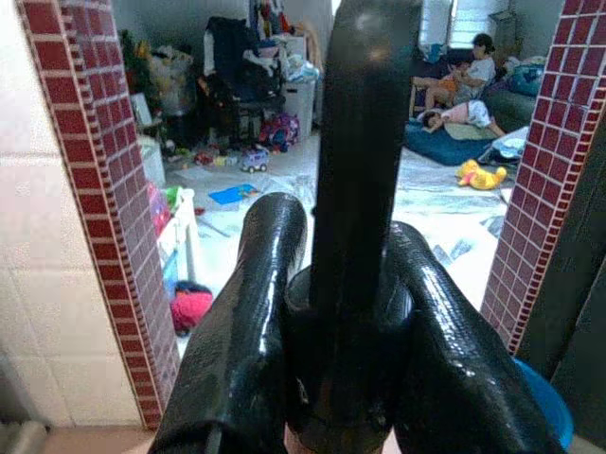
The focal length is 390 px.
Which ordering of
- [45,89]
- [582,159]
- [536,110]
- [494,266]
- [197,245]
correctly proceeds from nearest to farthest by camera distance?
[45,89] < [582,159] < [536,110] < [494,266] < [197,245]

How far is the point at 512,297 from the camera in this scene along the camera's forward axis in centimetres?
89.7

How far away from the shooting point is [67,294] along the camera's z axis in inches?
30.06

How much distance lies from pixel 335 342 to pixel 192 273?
144.3cm

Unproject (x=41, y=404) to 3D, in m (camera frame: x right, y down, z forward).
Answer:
(-0.622, 0.421, 0.914)

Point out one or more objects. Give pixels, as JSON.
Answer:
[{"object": "handle", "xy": [361, 190]}]

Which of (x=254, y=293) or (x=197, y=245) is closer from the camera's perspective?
(x=254, y=293)

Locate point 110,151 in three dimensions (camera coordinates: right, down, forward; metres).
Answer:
(-0.333, -0.126, 0.660)

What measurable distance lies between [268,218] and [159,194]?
1.118 meters

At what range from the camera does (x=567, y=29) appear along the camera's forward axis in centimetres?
72.6

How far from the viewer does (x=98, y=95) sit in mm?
623

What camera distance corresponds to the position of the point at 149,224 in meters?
0.853

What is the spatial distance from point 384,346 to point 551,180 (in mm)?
859

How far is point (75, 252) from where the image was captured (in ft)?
2.347

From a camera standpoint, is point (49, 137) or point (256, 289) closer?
point (256, 289)

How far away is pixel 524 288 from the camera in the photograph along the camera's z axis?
856mm

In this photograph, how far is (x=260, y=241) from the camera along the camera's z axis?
0.252 ft

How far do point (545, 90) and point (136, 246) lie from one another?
88.5 cm
